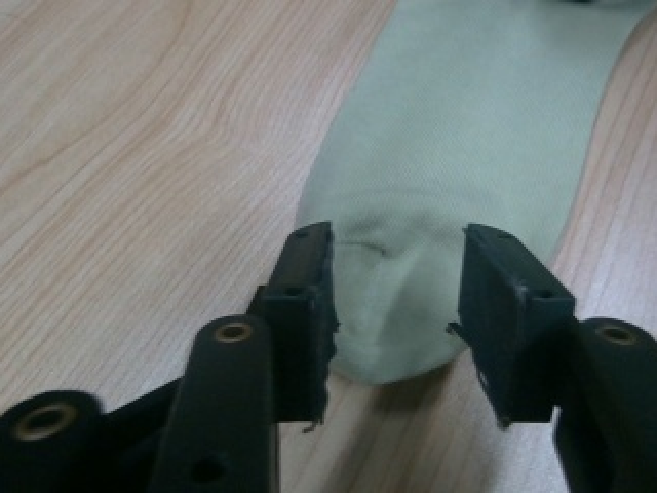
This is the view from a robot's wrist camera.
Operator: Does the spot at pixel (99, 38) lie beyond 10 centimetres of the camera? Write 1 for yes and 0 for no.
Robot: 1
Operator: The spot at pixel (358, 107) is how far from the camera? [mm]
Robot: around 145 millimetres
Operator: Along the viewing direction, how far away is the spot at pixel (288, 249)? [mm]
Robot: around 90 millimetres
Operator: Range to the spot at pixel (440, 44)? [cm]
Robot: around 14.9 centimetres
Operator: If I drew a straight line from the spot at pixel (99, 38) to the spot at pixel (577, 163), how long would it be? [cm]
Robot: around 17.4 centimetres
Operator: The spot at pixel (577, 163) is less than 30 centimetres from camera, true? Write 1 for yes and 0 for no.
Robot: 1
